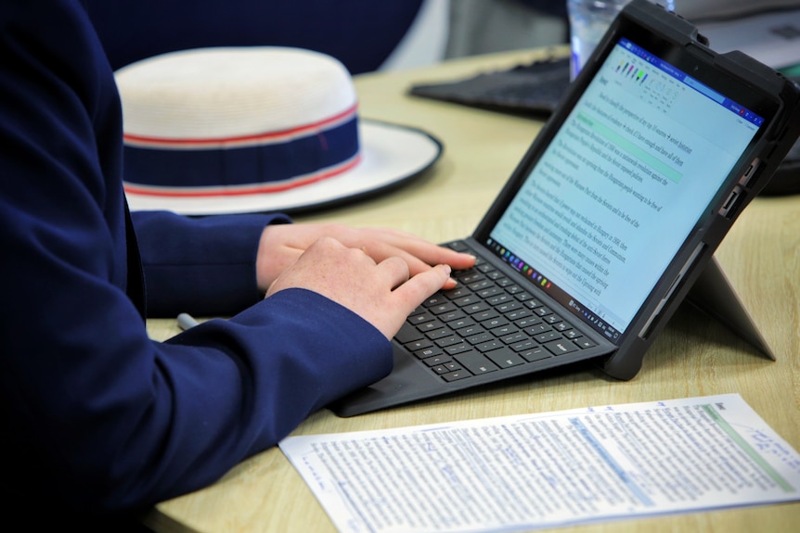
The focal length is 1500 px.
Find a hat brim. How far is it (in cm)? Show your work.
Position in the image: (343, 188)
Opposite edges: (132, 208), (441, 149)
Size in pixels = sqrt((441 - 132)^2 + (208 - 149)^2) = 315 px
Actual size ≈ 26.3 cm
Distance = focal length * actual size / size in pixels = 1500 * 26.3 / 315 = 125.2 cm
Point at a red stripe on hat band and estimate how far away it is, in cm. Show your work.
Position in the image: (241, 187)
Opposite edges: (128, 193), (360, 159)
Size in pixels = sqrt((360 - 128)^2 + (193 - 159)^2) = 234 px
Actual size ≈ 19.2 cm
Distance = focal length * actual size / size in pixels = 1500 * 19.2 / 234 = 123.1 cm
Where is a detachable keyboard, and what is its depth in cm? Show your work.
Position in the image: (485, 326)
Opposite edges: (404, 326), (595, 345)
Size in pixels = sqrt((595 - 404)^2 + (345 - 326)^2) = 192 px
Actual size ≈ 12.5 cm
Distance = focal length * actual size / size in pixels = 1500 * 12.5 / 192 = 97.7 cm
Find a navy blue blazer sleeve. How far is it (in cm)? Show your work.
Position in the image: (200, 261)
Opposite edges: (142, 265), (287, 221)
Size in pixels = sqrt((287 - 142)^2 + (265 - 221)^2) = 152 px
Actual size ≈ 10.6 cm
Distance = focal length * actual size / size in pixels = 1500 * 10.6 / 152 = 104.6 cm
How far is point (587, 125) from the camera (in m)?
1.050
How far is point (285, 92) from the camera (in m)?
1.214
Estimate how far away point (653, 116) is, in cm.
99.5
